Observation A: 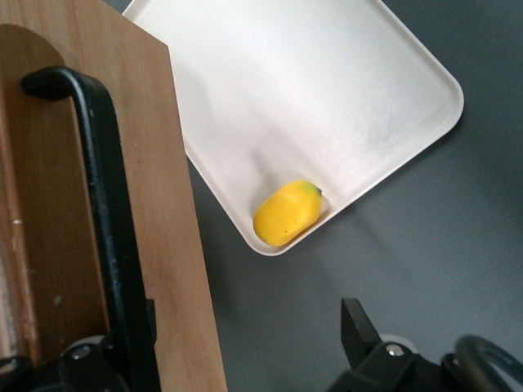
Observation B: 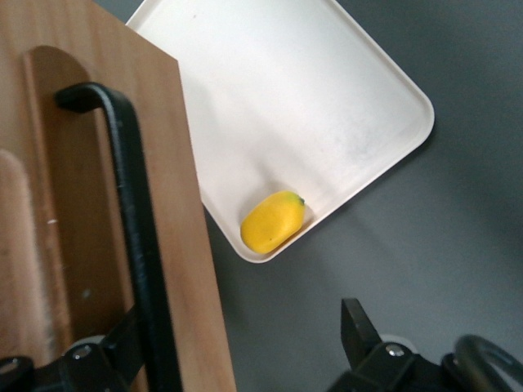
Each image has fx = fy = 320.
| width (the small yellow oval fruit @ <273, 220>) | 0.050m |
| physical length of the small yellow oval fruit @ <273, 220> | 0.079m |
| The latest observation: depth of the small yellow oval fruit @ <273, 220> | 0.329m |
